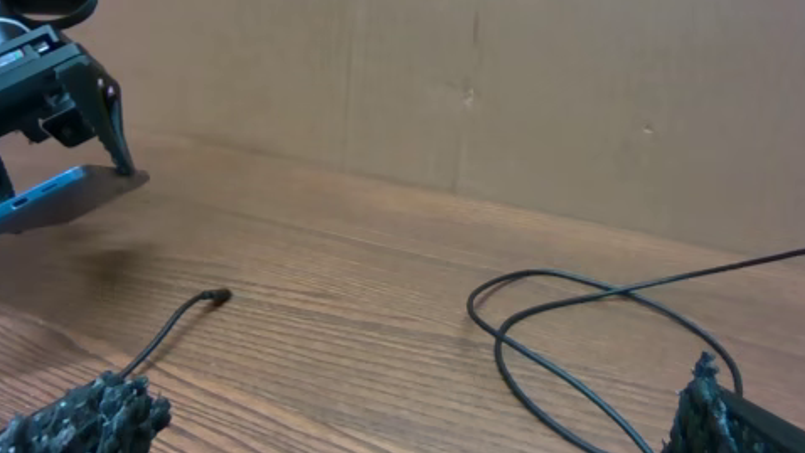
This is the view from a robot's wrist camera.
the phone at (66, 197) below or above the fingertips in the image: above
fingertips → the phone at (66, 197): 12 inches
